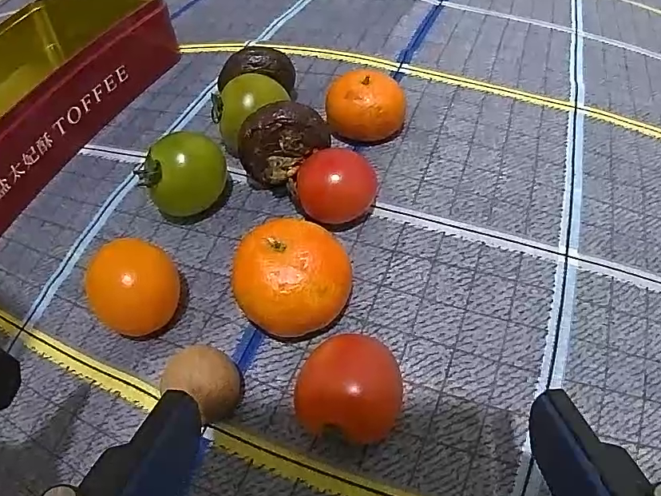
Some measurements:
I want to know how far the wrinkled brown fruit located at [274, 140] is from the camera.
19.0 centimetres.
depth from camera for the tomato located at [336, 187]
18.3 centimetres.
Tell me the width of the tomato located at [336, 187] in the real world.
3.1 centimetres.
